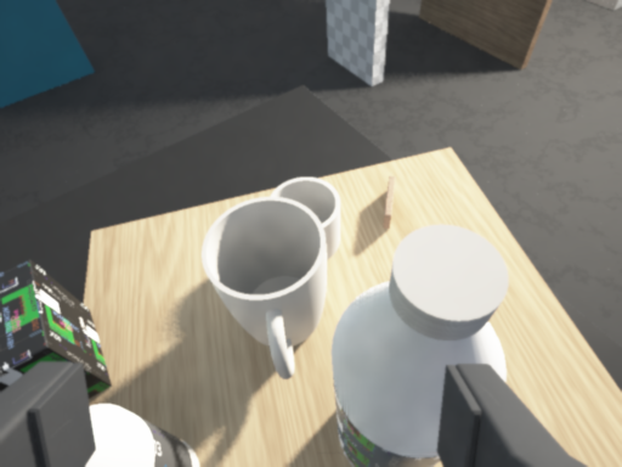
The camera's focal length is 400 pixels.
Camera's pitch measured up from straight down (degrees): 37
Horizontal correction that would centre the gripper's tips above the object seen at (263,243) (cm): 13.1
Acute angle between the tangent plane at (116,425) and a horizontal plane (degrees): 60
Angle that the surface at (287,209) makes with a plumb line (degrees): 1
